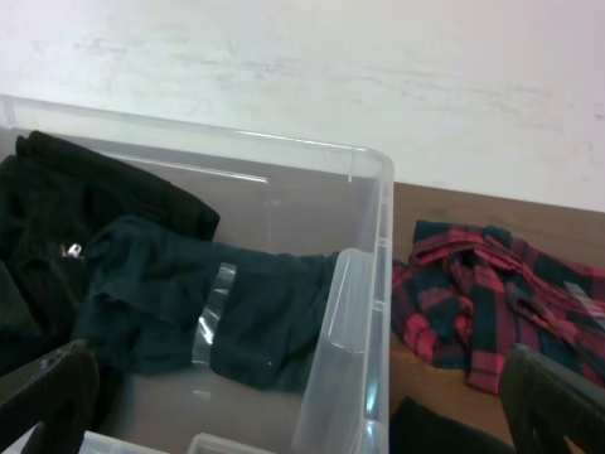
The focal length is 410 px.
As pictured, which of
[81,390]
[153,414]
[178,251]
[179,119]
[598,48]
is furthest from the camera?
[179,119]

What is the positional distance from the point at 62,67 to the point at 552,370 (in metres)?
0.707

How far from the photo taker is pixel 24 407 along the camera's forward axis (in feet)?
0.231

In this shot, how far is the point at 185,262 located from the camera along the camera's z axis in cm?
30.0

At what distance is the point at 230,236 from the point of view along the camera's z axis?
38.1 cm

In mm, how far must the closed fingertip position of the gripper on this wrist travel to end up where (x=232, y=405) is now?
194

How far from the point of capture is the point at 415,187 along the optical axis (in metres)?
0.604

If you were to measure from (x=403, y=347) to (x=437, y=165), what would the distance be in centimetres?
33.4

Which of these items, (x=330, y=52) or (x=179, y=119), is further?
(x=179, y=119)

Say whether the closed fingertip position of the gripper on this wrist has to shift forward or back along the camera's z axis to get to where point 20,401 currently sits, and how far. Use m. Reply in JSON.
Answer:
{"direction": "back", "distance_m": 0.026}

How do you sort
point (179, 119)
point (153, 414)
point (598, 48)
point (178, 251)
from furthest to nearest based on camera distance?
point (179, 119) → point (598, 48) → point (178, 251) → point (153, 414)

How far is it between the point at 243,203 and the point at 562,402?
12.14 inches

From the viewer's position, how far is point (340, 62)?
537 millimetres

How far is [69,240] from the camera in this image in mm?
311

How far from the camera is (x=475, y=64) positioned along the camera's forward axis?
51.5cm

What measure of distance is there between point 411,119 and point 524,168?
173 millimetres

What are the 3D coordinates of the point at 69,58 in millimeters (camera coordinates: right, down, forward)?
(-340, -246, 587)

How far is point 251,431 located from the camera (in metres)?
0.251

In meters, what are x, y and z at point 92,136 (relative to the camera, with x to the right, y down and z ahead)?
(-0.190, -0.082, 0.366)

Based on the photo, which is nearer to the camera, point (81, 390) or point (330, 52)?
point (81, 390)

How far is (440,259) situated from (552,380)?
304 millimetres

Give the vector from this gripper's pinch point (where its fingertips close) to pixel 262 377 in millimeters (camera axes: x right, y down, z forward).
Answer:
(-25, 65, 174)

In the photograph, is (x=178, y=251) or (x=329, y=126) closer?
(x=178, y=251)

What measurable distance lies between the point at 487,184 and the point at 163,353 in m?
0.499

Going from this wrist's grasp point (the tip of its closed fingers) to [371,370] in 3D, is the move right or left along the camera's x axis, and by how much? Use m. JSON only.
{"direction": "right", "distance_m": 0.025}

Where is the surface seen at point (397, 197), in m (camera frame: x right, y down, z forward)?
(0.132, -0.041, 0.570)

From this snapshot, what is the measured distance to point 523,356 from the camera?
0.088m
